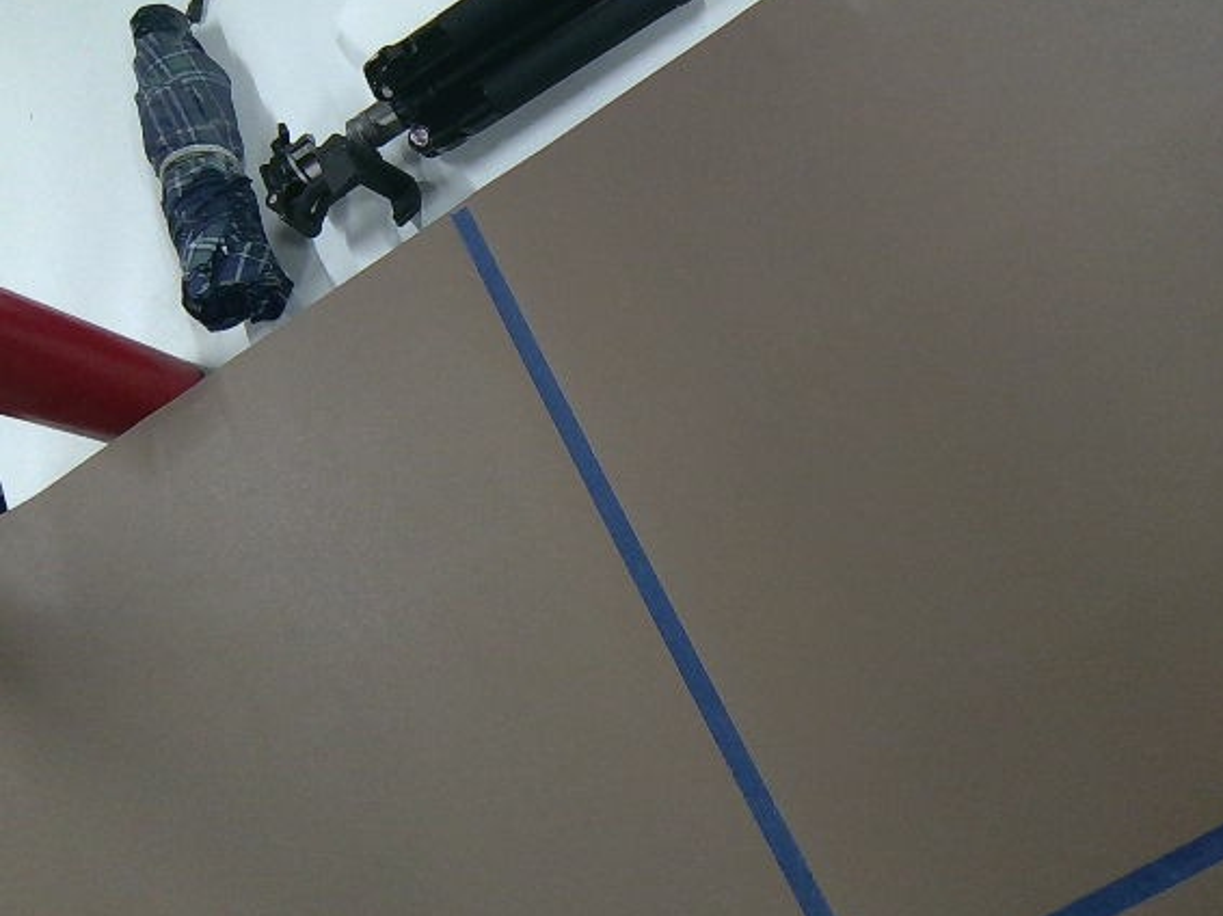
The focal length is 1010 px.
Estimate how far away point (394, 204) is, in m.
0.612
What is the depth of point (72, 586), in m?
0.521
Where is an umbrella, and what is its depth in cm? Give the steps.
Location: (238, 281)
Edges: (157, 175), (243, 154)
Apparent size = sqrt((243 - 157)**2 + (175 - 154)**2) = 89 px
Real size ~ 5.2 cm
Distance from the camera = focal length * real size / apparent size = 1010 * 5.2 / 89 = 59.0 cm
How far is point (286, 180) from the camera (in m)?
0.592
